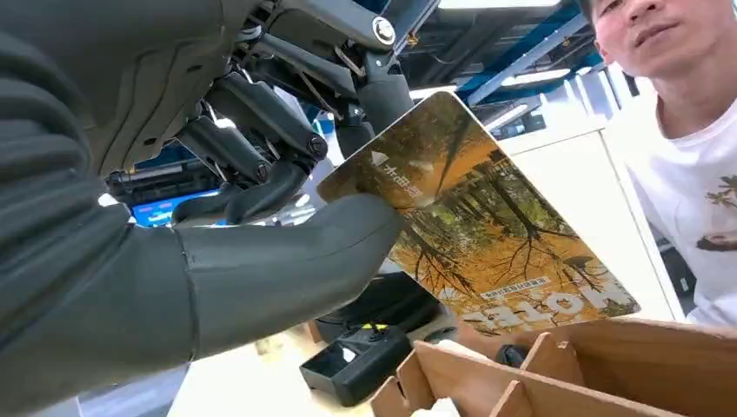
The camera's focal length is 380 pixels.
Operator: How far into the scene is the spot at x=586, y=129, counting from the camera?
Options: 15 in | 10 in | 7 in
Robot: 15 in
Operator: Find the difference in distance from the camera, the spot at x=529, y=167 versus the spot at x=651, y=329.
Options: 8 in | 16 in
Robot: 8 in
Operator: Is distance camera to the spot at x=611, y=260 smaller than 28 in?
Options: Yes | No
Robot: Yes
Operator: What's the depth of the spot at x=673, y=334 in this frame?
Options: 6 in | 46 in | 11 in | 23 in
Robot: 6 in
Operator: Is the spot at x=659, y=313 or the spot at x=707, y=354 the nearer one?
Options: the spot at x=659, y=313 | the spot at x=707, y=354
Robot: the spot at x=707, y=354
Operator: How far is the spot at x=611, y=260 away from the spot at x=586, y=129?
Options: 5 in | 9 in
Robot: 5 in
